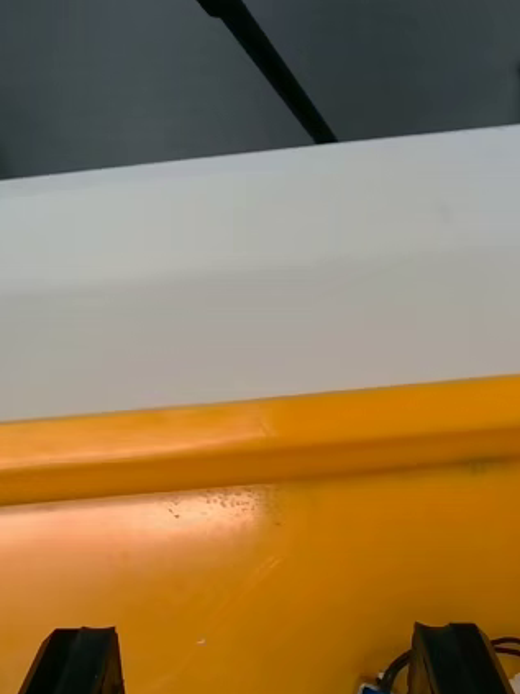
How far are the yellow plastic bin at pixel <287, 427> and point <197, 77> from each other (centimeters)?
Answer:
117.6
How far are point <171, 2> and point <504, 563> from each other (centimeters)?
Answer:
132.1
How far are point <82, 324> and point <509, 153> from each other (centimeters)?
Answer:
20.0
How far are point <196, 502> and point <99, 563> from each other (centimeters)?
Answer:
4.2
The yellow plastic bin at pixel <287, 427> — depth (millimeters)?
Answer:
185
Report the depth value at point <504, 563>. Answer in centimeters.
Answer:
23.3
